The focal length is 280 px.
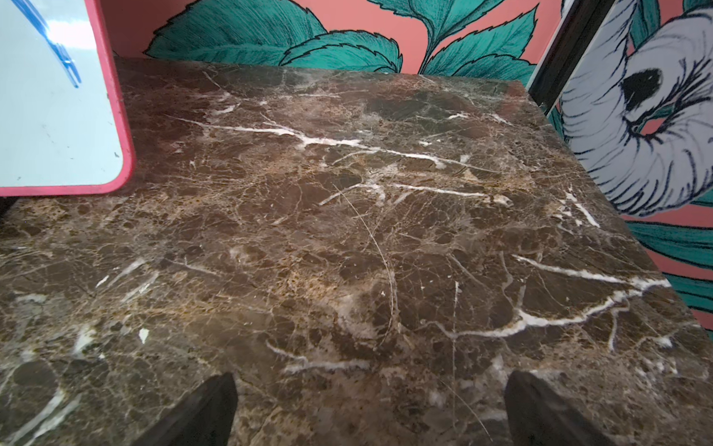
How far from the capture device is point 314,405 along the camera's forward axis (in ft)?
0.48

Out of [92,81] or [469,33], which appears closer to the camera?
[92,81]

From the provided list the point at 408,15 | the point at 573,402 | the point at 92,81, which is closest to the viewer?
the point at 573,402

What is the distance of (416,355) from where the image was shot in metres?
0.17

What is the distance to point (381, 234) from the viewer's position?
0.22 meters

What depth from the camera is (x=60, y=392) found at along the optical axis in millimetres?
145

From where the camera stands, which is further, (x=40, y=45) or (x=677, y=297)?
(x=677, y=297)

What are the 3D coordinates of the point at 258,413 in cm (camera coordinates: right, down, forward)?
(-5.0, 9.1, 14.4)

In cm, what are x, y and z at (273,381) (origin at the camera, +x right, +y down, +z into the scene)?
(-4.5, 8.1, 15.3)

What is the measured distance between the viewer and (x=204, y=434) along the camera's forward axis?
80 millimetres

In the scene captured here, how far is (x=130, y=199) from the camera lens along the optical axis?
220 millimetres

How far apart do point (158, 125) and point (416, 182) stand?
24.9 cm

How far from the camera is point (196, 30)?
35.2cm

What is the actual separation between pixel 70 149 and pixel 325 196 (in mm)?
170

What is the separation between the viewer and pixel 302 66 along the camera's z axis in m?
0.38

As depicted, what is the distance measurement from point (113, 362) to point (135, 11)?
0.37m

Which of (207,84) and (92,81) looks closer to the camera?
(92,81)

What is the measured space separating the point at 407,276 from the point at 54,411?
0.20 metres

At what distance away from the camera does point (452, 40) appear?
36.5cm

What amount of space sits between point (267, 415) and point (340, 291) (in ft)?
0.24

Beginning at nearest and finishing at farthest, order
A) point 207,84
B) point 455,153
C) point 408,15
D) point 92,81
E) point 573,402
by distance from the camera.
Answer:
point 573,402, point 92,81, point 455,153, point 207,84, point 408,15

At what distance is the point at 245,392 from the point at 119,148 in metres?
0.17

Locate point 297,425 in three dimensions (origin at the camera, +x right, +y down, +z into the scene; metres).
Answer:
(-0.030, 0.096, 0.142)
